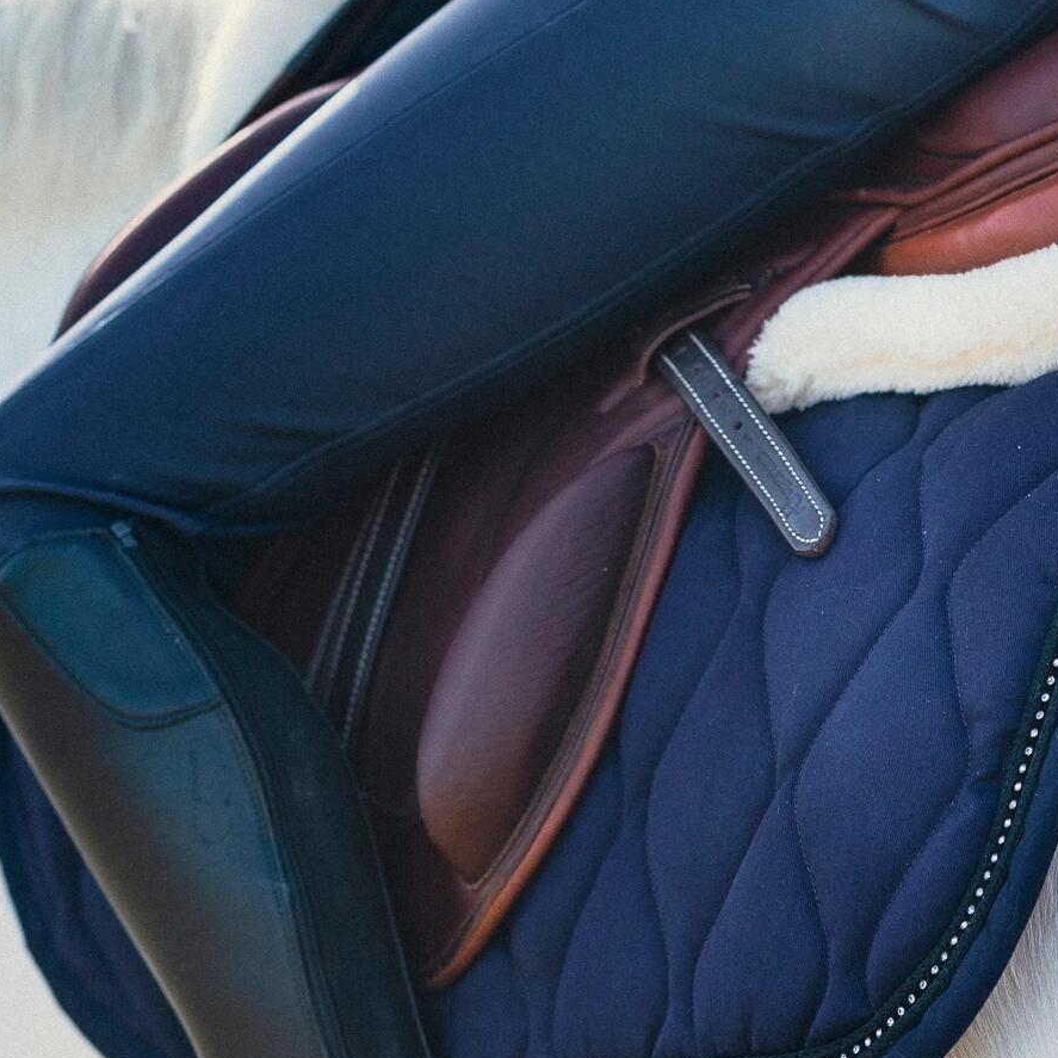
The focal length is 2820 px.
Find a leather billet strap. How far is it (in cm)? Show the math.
Pixel: (749, 441)
Edge pixels: (674, 336), (826, 551)
Size in pixels = sqrt((826 - 674)^2 + (551 - 336)^2) = 263 px
Actual size ≈ 9.0 cm
Depth = focal length * actual size / size in pixels = 2820 * 9.0 / 263 = 96.5 cm
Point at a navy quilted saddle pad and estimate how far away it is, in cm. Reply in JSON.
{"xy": [793, 772], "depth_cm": 93.0}
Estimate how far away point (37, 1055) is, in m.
1.18
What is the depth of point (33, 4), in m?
1.25
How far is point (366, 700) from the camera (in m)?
1.06
